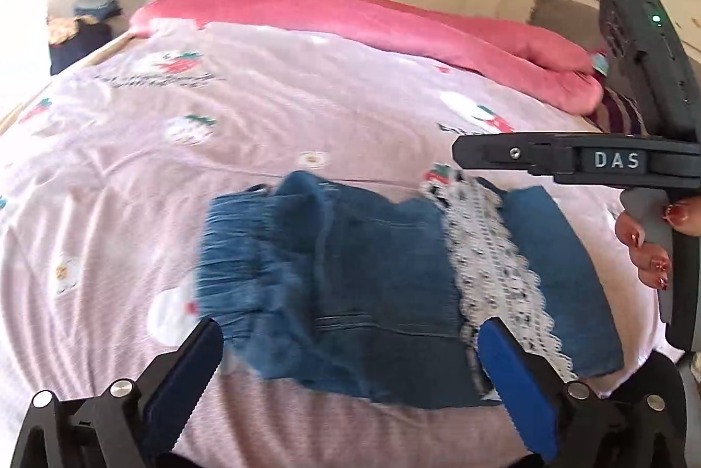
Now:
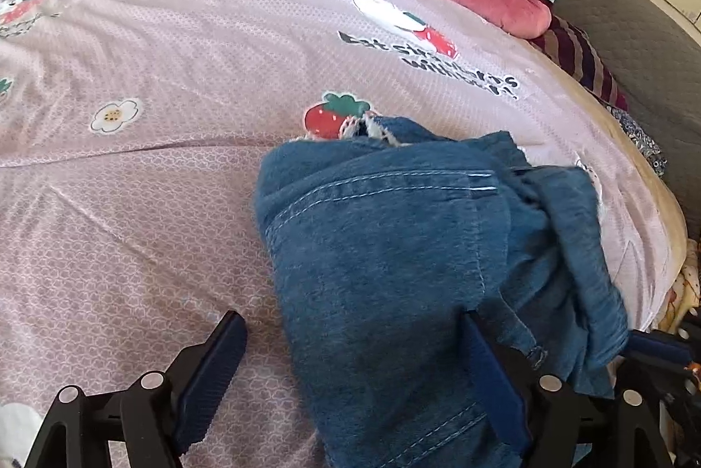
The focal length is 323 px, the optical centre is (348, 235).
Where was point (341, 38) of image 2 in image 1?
[438, 127]
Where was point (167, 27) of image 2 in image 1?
[325, 108]
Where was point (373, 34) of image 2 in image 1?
[458, 124]
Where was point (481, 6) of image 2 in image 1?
[540, 90]
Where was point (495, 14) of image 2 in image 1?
[551, 95]
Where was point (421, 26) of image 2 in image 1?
[491, 116]
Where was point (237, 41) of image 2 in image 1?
[375, 125]
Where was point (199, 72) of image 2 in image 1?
[358, 142]
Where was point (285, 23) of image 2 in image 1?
[401, 115]
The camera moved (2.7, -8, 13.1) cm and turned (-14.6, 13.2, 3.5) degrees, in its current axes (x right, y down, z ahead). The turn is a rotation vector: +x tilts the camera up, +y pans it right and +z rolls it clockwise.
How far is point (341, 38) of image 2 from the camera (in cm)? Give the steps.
Same point in image 1: (438, 127)
Lens distortion: too large to triangulate
Depth by eye ~ 27.7 cm
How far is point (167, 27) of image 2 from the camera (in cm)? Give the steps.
Same point in image 1: (325, 108)
Lens distortion: too large to triangulate
Depth by eye ~ 20.5 cm
